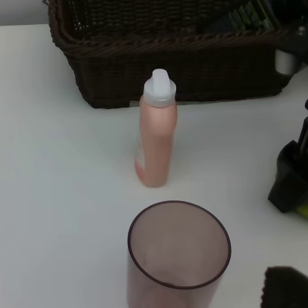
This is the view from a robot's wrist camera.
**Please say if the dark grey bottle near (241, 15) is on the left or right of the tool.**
My answer: right.

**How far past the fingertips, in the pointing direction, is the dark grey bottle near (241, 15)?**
Roughly 0.424 metres ahead of the tips.

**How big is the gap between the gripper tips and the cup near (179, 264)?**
The gap is 0.273 metres.

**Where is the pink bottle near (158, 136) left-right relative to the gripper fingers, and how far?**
About 0.050 metres right, I think.

